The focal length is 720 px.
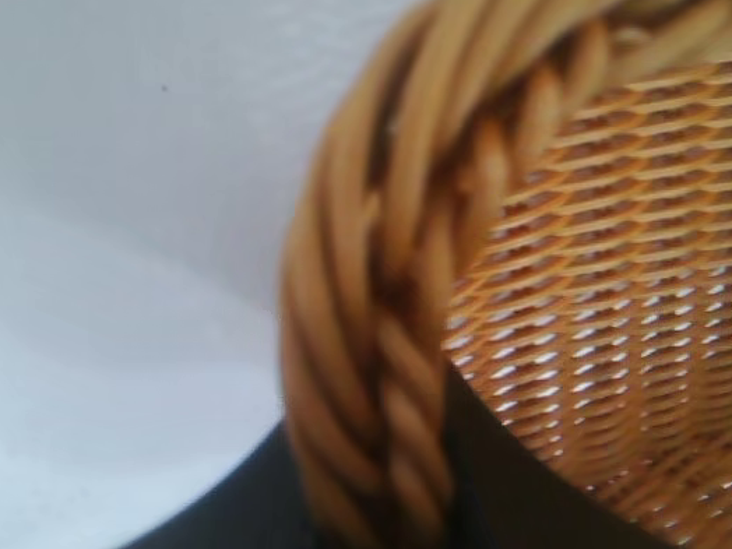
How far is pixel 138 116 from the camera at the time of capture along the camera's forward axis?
0.608 feet

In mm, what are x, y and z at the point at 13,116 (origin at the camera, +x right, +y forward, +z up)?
(-85, 178, 38)

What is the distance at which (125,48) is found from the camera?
0.585 ft

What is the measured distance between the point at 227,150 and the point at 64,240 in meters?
0.048

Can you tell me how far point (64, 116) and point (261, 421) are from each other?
10.8 cm

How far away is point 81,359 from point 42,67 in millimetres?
80

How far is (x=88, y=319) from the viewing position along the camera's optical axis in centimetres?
20.3

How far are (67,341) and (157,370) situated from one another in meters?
0.026

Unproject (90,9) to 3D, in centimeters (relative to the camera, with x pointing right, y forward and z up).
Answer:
(-6.5, 17.3, 6.3)

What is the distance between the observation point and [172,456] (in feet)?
0.748

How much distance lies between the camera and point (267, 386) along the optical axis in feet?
0.746

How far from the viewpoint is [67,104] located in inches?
7.08

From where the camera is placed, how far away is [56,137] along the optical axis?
0.598 feet

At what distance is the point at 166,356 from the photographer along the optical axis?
214mm

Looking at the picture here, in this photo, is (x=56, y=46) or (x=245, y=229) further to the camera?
(x=245, y=229)

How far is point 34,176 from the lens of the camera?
0.605ft

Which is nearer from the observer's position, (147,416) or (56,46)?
(56,46)

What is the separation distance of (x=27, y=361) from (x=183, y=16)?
0.336 ft

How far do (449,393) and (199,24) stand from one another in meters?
0.122

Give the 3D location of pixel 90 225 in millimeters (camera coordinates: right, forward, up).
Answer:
(-72, 193, 13)

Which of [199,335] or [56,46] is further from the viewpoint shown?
[199,335]
